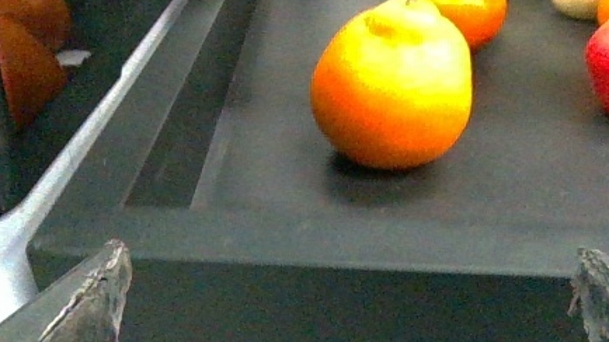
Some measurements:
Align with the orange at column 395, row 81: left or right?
Right, I think.
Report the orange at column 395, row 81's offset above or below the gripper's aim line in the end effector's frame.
It's 1.6 inches down.
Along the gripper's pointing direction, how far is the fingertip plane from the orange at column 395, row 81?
6.8 inches more.
